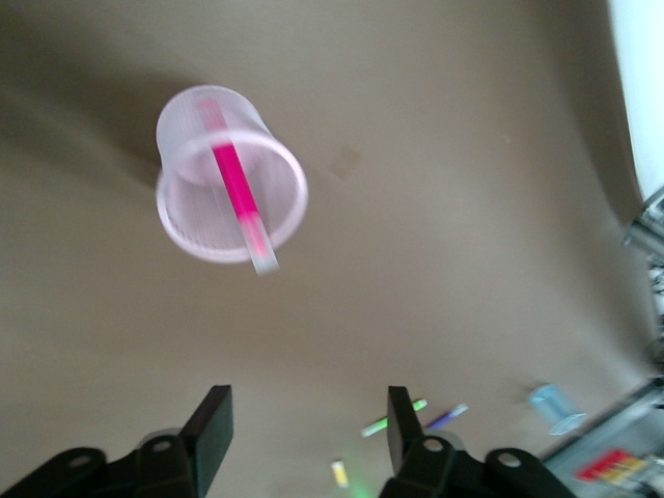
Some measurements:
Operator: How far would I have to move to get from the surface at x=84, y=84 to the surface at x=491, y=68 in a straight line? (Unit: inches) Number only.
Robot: 13.4
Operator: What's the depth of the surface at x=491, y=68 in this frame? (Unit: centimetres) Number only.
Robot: 37.8
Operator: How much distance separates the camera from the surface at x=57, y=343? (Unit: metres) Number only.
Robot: 0.388
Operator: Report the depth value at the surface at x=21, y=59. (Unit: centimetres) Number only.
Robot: 24.7
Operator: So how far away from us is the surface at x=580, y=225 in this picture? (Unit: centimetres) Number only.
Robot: 61.5
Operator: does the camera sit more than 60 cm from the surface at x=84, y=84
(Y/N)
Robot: N.
